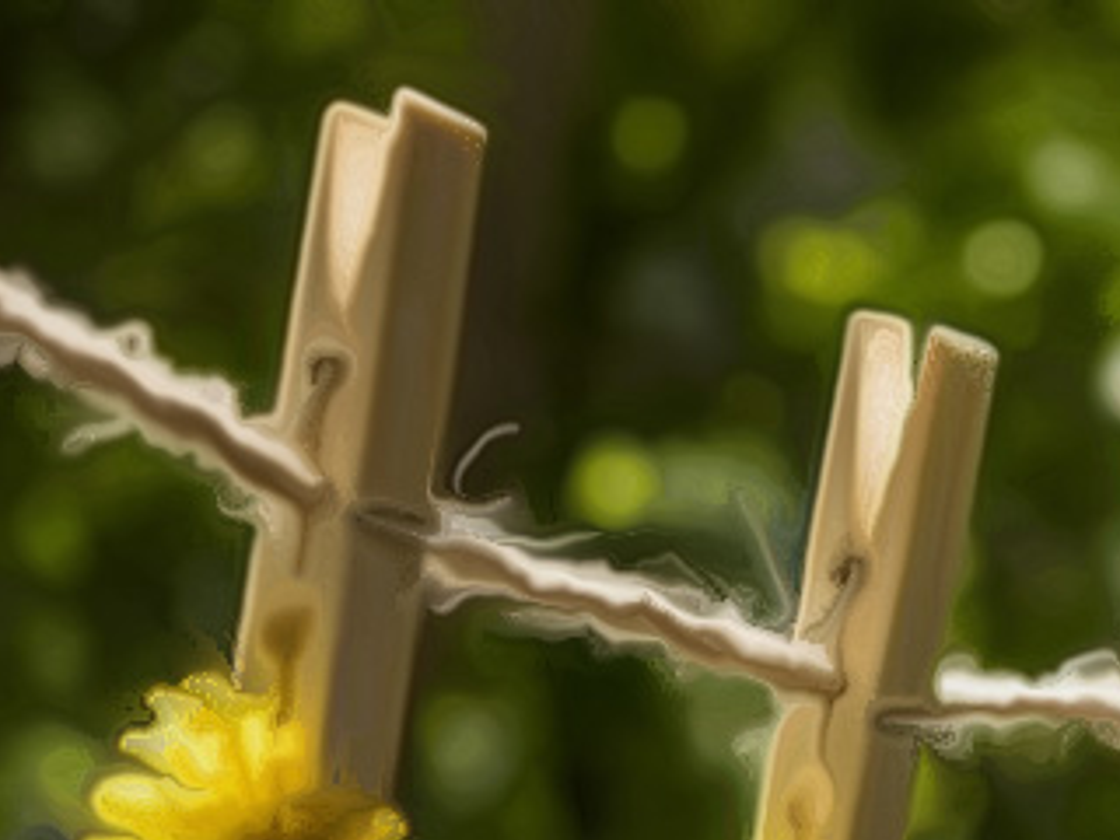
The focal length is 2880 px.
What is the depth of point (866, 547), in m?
0.31
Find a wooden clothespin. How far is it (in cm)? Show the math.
Position in the image: (365, 428)
Endpoints: (330, 778), (407, 92)
Apparent size = sqrt((407 - 330)^2 + (778 - 92)^2) = 690 px
True size ≈ 6.8 cm
Distance from the camera = focal length * true size / apparent size = 2880 * 6.8 / 690 = 28.4 cm
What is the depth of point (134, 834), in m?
0.28
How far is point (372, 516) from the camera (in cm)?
28.5
